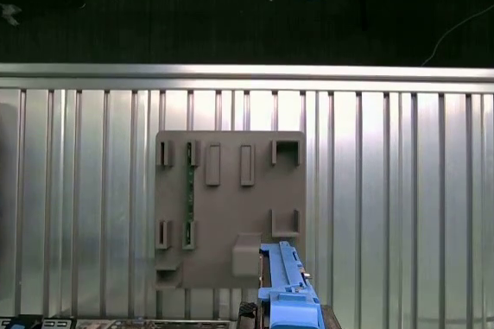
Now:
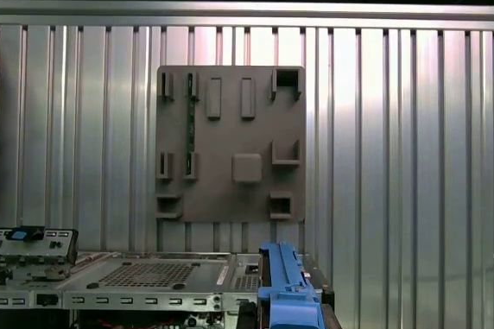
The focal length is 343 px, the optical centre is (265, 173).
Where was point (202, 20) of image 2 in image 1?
[201, 83]
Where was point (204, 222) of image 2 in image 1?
[203, 287]
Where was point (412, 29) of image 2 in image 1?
[413, 92]
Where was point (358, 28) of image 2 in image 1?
[359, 92]
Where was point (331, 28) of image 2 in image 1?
[331, 92]
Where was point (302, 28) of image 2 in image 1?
[302, 91]
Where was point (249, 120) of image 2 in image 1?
[248, 187]
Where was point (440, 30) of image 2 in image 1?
[440, 93]
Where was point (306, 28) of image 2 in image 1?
[306, 91]
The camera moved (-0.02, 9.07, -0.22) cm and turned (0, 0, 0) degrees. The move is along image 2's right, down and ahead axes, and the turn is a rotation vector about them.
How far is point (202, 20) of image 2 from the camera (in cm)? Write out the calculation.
Match in image 1: (201, 83)
Lens distortion: small
Without the rotation = (201, 83) rotated by (0, 0, 0) degrees = (201, 83)
Parallax in y = 83 - 20 = 63 px
Pixels from centre = 83 - 173 = -90 px
Depth = (focal length * move down - pixels from centre * move ahead) / parallax = (343 * 9.07 - (-90) * (-0.22)) / 63 = (3111.01 - 19.8) / 63 = 3091.21 / 63 = 49.1 cm
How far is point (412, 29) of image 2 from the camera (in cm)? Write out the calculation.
Match in image 1: (413, 92)
Lens distortion: small
Without the rotation = (413, 92) rotated by (0, 0, 0) degrees = (413, 92)
Parallax in y = 92 - 29 = 63 px
Pixels from centre = 92 - 173 = -81 px
Depth = (focal length * move down - pixels from centre * move ahead) / parallax = (343 * 9.07 - (-81) * (-0.22)) / 63 = (3111.01 - 17.82) / 63 = 3093.19 / 63 = 49.1 cm
